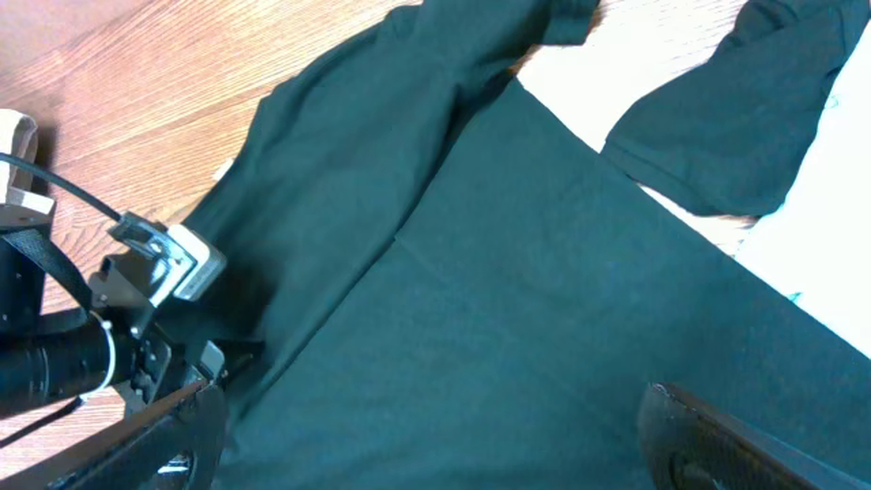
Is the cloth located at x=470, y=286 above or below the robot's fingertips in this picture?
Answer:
Above.
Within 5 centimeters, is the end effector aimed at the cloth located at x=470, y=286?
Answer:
Nope.
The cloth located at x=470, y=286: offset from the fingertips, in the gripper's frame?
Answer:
Right 2.8 centimeters / down 10.0 centimeters / forward 22.3 centimeters.
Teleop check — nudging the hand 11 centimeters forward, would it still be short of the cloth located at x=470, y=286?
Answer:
Yep.
